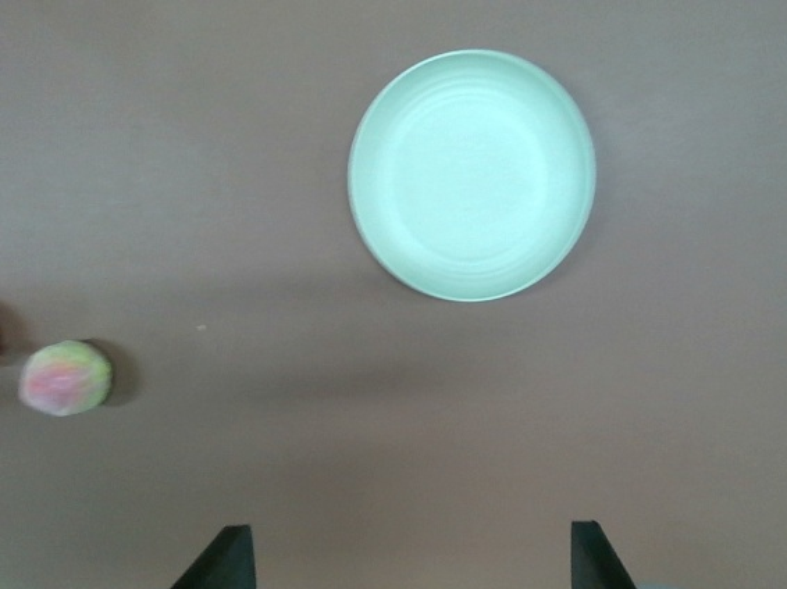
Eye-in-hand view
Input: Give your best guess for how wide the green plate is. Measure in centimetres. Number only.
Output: 22.6
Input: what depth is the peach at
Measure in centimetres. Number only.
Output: 53.6
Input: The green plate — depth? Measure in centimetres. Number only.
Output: 50.8
